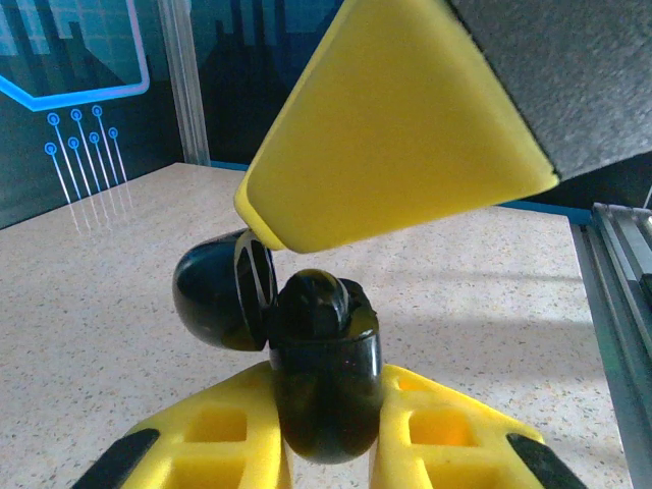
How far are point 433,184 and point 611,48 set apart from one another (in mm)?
26

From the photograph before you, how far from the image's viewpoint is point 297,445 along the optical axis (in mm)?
73

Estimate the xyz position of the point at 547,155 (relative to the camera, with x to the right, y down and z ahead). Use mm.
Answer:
(27, -11, 48)

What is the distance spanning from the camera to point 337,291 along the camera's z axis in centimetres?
7.2

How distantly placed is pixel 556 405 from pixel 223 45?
0.737 meters

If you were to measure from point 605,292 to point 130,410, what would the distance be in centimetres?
45.8

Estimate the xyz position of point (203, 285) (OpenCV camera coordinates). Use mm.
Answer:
(-22, 7, 71)

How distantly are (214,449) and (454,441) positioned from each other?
4.1 centimetres

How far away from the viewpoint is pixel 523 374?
11.68 inches

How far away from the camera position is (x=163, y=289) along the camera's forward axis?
401 mm

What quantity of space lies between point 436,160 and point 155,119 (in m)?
0.799

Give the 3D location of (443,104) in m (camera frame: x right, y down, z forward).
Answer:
(0.014, -0.017, 0.047)

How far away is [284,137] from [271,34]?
715 millimetres

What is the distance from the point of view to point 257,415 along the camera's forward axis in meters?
0.068

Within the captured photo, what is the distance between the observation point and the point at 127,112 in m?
0.685

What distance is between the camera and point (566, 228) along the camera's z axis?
0.515 meters

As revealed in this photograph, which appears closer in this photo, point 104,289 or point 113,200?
point 104,289

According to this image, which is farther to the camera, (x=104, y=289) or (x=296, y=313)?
(x=104, y=289)

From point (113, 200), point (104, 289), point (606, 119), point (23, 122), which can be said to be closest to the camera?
point (606, 119)

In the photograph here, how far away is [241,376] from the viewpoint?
82mm

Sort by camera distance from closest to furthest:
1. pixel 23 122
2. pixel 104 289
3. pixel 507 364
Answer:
pixel 507 364
pixel 104 289
pixel 23 122

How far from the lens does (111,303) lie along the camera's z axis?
1.256 ft

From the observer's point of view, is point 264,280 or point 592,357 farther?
point 592,357
